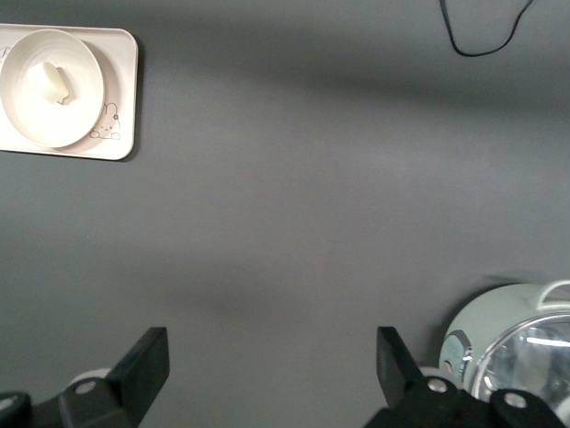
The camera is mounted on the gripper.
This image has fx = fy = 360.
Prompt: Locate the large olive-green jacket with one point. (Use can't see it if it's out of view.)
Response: can't see it

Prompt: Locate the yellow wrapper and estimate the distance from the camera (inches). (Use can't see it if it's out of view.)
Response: can't see it

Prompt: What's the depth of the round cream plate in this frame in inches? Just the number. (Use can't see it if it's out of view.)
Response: 26

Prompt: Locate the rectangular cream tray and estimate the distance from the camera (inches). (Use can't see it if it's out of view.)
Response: (119, 61), 24 inches

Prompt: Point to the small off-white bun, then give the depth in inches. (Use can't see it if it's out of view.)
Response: (52, 84), 24 inches

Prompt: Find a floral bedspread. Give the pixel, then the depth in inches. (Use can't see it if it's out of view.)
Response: can't see it

